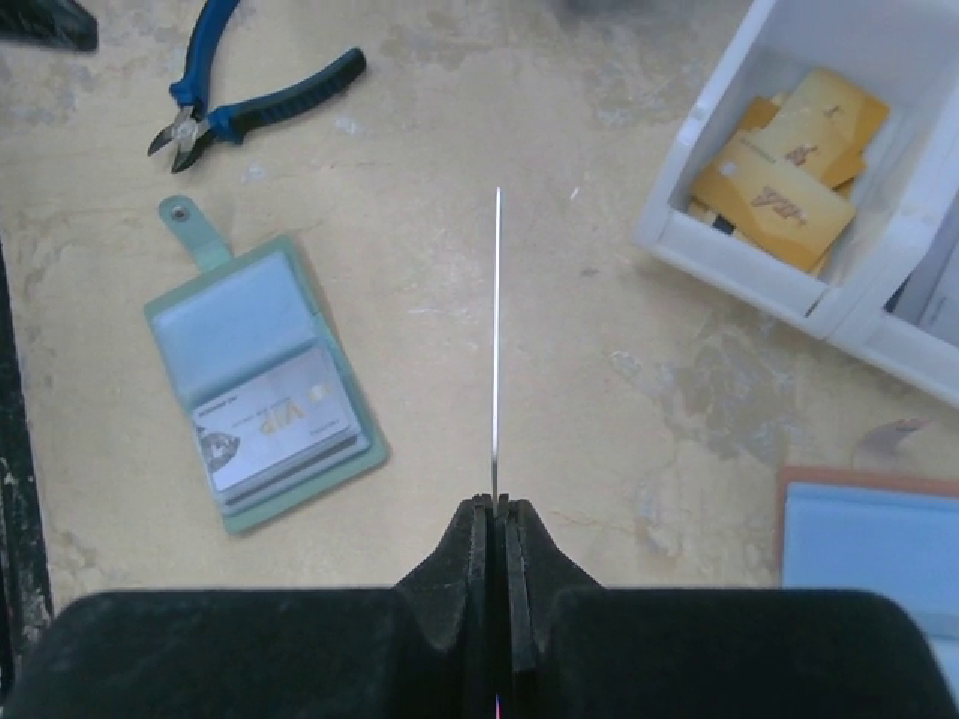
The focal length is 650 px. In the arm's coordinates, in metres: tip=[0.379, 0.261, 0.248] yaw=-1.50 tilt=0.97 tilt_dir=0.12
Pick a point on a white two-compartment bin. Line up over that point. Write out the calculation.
White two-compartment bin: at (913, 48)
Going straight down, the gripper lands at: (527, 525)
Offset right in the picture: about 0.221 m
Offset up in the picture: about 0.259 m
Picture right, in the arm's axes = (cos(yaw), sin(yaw)) = (cos(-1.50), sin(-1.50)) = (0.071, -0.997)
Picture up, in the arm's axes = (-sin(yaw), cos(yaw)) = (0.997, 0.071)
Move = offset right * picture right + offset up * picture up = 0.221 * (0.071, -0.997) + 0.259 * (0.997, 0.071) = (0.274, -0.202) m
Goal = tip + move = (0.379, 0.261) + (0.274, -0.202) = (0.653, 0.059) m
Distance to move = sqrt(0.274^2 + (-0.202)^2) = 0.340 m
Lined up already (within 0.02 m)? 0.340 >= 0.02, so no
